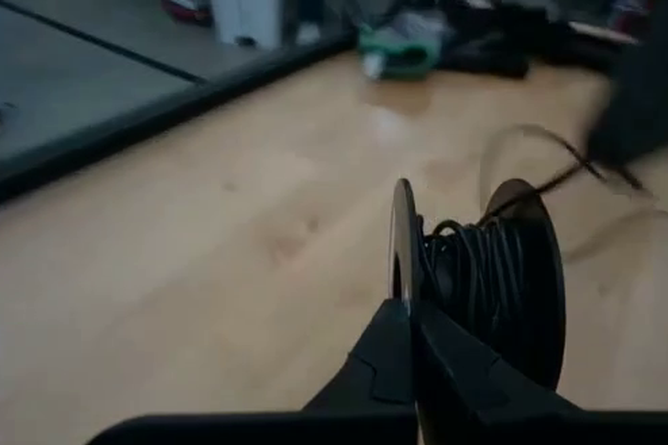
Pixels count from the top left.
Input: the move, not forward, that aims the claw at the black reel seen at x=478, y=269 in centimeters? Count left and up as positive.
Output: [-2.2, +0.2]
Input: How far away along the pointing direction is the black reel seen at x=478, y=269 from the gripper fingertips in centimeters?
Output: 2.9
